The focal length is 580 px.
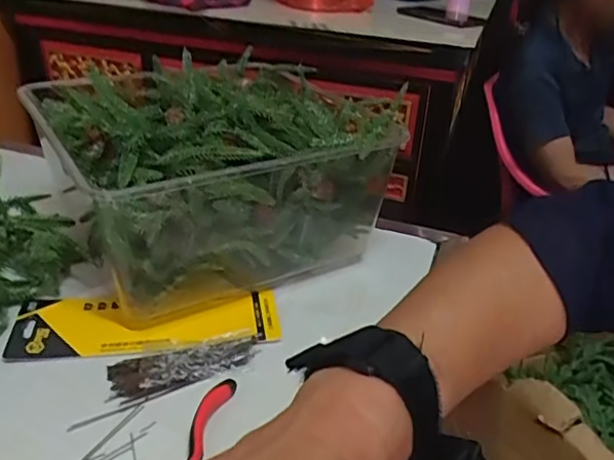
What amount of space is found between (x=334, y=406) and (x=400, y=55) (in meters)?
0.843

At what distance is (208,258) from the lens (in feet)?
1.624

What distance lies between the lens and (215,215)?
1.621 ft

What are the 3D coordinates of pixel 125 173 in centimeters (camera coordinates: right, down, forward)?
(-14.9, -4.7, 48.0)

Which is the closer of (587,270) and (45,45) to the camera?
(587,270)

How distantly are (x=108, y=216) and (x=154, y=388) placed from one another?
13.5 centimetres

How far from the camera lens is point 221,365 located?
1.518ft

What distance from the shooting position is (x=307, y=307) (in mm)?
539

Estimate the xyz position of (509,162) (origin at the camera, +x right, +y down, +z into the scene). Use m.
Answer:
(0.515, -0.171, 1.479)

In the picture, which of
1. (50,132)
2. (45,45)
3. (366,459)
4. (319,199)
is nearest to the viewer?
(366,459)

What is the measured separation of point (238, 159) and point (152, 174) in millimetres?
72

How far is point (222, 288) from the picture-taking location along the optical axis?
0.557m

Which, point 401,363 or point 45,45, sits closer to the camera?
point 401,363

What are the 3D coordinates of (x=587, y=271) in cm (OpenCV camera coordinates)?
(13.8, 2.0, 28.6)

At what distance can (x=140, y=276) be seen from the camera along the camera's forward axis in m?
0.473

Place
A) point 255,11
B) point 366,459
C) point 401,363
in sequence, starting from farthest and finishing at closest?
point 255,11
point 401,363
point 366,459

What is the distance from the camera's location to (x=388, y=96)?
3.445 feet

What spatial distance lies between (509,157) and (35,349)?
128.5 centimetres

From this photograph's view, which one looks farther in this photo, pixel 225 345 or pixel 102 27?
pixel 102 27

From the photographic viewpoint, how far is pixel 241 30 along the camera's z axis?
1.025 metres

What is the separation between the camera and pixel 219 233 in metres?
0.504

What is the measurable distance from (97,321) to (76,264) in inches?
3.58

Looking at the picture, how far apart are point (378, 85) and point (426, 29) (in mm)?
123
